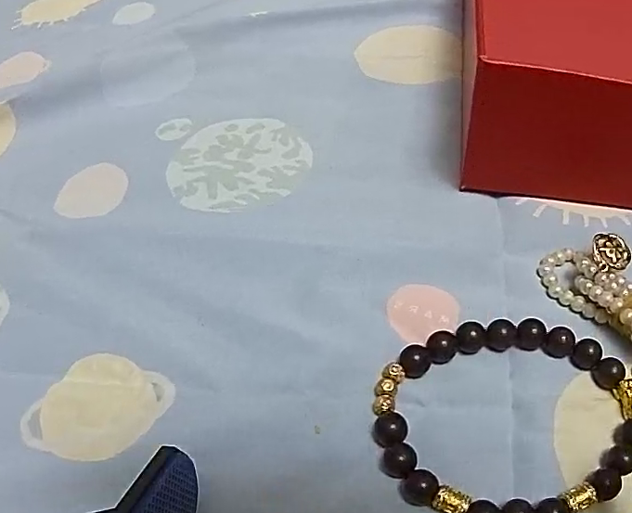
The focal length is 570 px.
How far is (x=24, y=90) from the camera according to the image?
0.816ft

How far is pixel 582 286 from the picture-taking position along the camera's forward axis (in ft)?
0.480

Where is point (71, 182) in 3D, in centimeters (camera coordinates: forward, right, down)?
(20.2, -9.2, -2.8)

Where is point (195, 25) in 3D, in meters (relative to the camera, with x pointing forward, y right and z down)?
(0.266, -0.063, -0.114)

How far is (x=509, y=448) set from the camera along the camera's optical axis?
12.5cm

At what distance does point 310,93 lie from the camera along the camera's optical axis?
0.721 feet

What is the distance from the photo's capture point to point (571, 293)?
0.487ft

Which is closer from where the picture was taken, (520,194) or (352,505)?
(352,505)

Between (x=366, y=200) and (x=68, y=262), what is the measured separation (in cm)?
9.9

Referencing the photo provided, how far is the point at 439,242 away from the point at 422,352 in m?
0.040

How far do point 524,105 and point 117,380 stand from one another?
0.439 ft

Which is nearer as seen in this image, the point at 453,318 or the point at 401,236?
the point at 453,318

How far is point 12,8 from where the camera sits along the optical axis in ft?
1.058

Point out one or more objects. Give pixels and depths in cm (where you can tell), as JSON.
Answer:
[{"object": "cloth", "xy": [95, 275], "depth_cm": 17.2}, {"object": "dark bead bracelet", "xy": [508, 429]}]

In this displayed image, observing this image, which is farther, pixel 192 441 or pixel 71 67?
pixel 71 67

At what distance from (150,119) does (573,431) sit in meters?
0.187

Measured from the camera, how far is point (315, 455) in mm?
130

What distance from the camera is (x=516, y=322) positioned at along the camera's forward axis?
147 mm
